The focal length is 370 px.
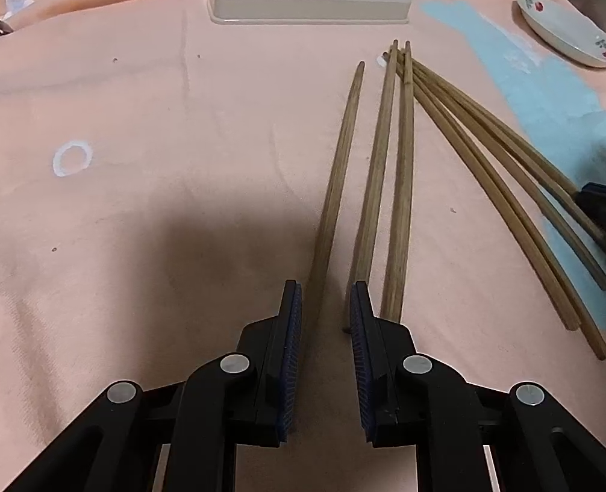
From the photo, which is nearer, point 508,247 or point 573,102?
point 508,247

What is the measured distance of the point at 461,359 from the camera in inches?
5.76

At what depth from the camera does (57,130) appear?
178 mm

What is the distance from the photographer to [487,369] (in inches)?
5.69

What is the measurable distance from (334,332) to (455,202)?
0.334 feet

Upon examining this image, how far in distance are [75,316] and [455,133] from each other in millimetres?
234

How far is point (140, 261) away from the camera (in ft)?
0.490

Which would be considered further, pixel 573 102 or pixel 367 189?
pixel 573 102

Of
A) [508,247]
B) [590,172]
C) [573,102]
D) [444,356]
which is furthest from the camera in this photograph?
[573,102]

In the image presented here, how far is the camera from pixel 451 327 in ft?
0.505

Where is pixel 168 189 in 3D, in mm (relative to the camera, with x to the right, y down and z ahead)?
(-65, -26, 170)

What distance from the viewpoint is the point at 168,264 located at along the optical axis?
151mm

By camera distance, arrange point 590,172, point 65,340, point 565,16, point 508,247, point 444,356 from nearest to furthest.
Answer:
point 65,340, point 444,356, point 508,247, point 590,172, point 565,16

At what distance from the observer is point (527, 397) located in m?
0.063

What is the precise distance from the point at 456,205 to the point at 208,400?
0.168 metres

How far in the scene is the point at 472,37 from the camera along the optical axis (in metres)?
0.323

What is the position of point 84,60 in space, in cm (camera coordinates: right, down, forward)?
(-16.3, -12.8, 21.2)

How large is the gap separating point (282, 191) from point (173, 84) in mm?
108

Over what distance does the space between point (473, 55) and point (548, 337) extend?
0.274m

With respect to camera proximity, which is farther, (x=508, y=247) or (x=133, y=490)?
(x=508, y=247)

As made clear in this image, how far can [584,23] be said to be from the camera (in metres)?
0.388

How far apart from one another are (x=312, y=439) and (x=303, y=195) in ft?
0.366

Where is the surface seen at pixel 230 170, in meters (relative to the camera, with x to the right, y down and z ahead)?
(-0.037, -0.037, 0.181)
